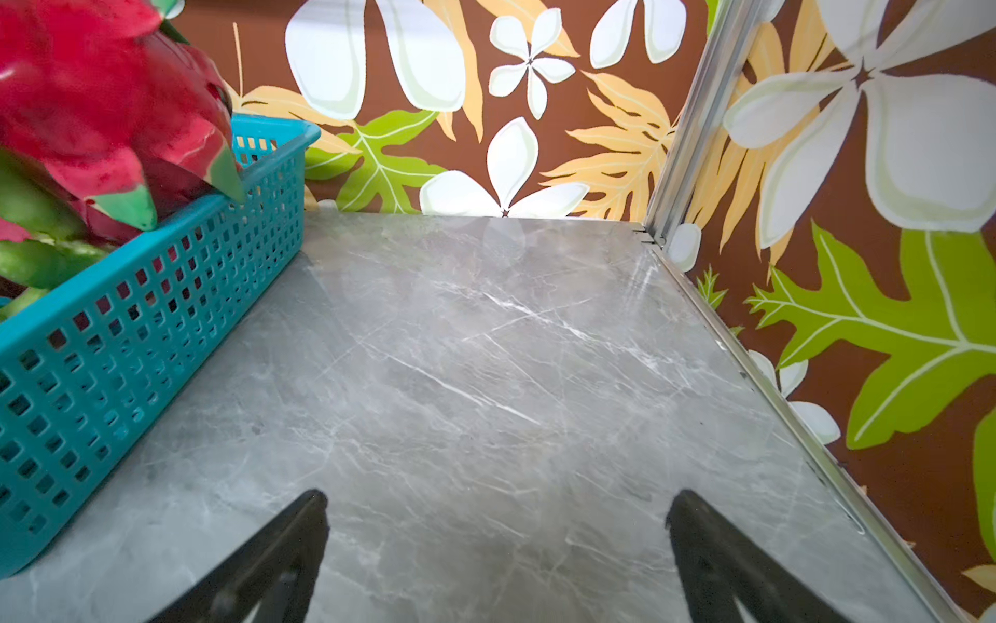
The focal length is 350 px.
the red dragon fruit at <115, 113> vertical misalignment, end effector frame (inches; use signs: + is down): -3.6
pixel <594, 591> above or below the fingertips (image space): below
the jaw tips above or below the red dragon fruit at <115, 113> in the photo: below
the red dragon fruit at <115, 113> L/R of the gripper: left
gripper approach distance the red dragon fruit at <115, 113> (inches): 4.1
